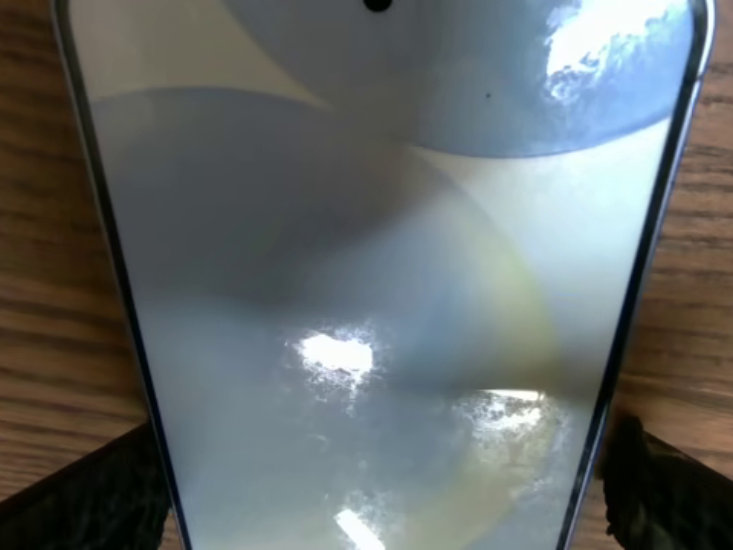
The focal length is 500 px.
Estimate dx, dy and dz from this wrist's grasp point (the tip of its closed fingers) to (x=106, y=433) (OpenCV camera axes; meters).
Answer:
(-0.056, -0.003, 0.005)

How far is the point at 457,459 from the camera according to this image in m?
0.082

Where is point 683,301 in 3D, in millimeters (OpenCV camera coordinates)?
(52, 4, 77)

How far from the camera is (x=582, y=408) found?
0.075 m

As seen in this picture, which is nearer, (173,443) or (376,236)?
(376,236)

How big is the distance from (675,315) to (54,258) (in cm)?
10.2

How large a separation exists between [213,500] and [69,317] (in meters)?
0.041

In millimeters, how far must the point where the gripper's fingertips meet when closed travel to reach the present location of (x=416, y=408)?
21

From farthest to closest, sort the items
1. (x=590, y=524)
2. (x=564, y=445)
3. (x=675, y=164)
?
1. (x=590, y=524)
2. (x=564, y=445)
3. (x=675, y=164)

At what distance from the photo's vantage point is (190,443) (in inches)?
3.41

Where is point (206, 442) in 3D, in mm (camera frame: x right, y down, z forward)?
(-27, 28, 86)

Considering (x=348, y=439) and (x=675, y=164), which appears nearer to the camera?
(x=675, y=164)

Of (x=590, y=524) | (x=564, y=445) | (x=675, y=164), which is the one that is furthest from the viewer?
(x=590, y=524)

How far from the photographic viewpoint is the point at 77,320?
0.088 meters

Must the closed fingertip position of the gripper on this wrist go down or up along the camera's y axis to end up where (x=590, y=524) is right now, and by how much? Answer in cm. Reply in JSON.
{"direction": "down", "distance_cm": 1.9}

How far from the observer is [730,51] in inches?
2.42

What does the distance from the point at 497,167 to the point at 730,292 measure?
0.049 meters

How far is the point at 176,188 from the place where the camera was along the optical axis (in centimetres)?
6.6

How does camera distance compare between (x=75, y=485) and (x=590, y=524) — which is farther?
(x=590, y=524)

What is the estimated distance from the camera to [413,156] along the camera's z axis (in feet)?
0.200

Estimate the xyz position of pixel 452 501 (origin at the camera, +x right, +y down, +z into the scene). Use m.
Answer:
(0.015, 0.040, 0.086)

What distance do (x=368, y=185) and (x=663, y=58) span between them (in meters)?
0.036

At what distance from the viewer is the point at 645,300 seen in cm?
7.8

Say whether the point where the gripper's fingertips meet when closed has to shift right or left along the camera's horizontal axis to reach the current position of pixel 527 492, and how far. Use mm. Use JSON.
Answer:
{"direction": "right", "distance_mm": 22}

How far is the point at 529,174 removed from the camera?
6.0 cm
